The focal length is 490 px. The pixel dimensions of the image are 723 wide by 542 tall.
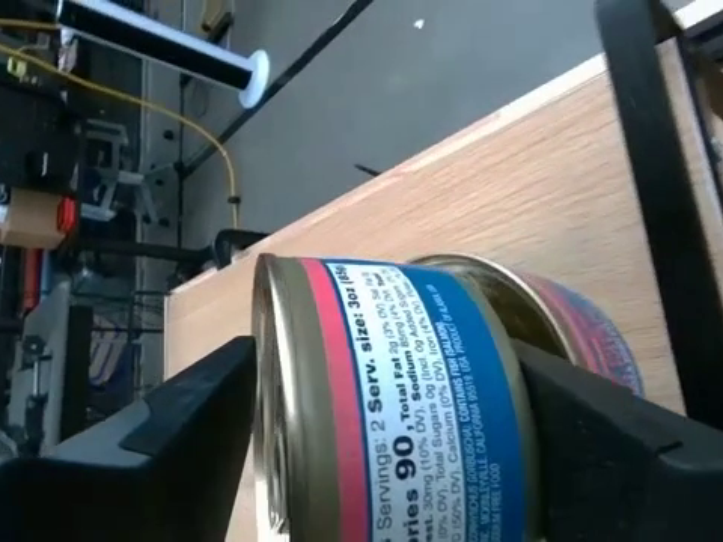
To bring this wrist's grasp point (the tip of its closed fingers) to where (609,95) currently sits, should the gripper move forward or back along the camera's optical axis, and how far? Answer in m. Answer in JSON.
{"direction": "forward", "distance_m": 0.050}

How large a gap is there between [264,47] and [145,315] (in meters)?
1.801

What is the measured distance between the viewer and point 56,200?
80.79 inches

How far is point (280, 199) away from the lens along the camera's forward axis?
216.7cm

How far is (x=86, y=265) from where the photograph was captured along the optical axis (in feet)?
9.674

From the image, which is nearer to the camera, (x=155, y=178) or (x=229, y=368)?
(x=229, y=368)

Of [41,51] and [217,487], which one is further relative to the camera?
[41,51]

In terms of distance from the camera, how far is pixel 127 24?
1948mm

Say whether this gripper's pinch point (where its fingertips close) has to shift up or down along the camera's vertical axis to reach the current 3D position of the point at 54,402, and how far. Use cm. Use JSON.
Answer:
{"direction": "down", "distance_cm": 21.6}

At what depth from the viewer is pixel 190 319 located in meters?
0.391

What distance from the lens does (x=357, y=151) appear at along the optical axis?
5.896ft

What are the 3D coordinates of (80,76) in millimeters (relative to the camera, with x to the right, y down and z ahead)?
(-1313, -912, 2178)

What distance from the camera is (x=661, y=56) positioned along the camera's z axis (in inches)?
4.48

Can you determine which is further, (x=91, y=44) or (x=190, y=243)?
(x=190, y=243)

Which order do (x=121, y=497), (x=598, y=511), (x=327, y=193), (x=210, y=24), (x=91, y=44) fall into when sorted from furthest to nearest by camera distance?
1. (x=210, y=24)
2. (x=91, y=44)
3. (x=327, y=193)
4. (x=598, y=511)
5. (x=121, y=497)

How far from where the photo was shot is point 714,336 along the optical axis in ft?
0.331

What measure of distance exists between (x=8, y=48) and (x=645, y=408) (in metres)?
2.722

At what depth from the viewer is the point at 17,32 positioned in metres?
2.798

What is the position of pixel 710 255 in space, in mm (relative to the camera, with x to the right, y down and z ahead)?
(70, -3, 102)

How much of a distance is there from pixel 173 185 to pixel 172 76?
755mm

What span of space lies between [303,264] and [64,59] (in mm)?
2726

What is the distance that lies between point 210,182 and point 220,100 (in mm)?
481

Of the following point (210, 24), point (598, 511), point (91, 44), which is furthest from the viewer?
point (210, 24)

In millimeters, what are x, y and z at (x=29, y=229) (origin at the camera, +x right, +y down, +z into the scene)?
(-1421, -177, 1981)

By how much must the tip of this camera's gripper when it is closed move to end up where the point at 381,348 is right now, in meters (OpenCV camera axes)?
(0.000, -0.006, -0.029)

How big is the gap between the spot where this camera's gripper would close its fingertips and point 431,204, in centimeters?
11.4

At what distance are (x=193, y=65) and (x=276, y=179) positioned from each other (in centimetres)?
66.7
